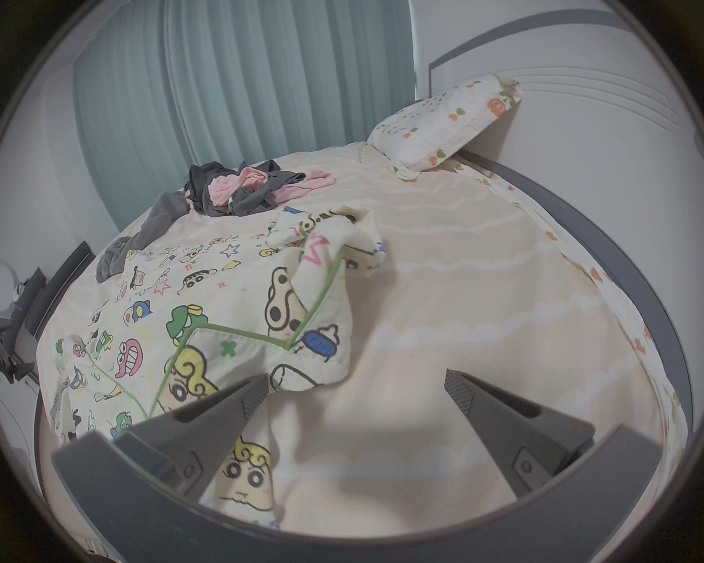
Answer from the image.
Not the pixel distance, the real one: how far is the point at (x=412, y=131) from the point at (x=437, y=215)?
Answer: Approximately 0.316m.
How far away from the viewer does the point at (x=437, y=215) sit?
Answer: Approximately 0.259m.
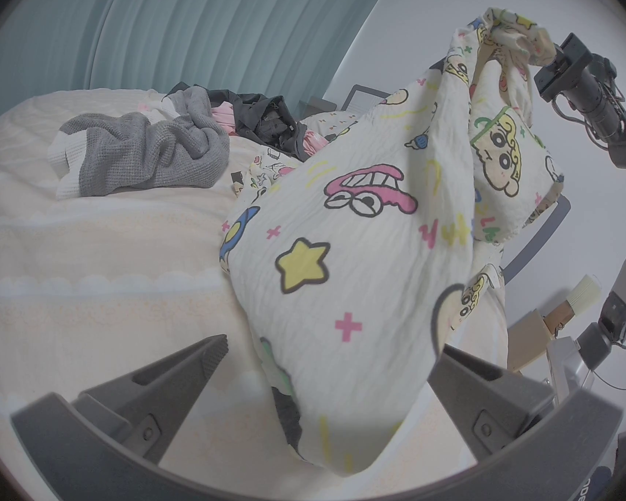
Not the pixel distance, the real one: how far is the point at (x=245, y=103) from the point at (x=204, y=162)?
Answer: Approximately 0.354m.
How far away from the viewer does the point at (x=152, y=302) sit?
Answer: Approximately 0.094m.
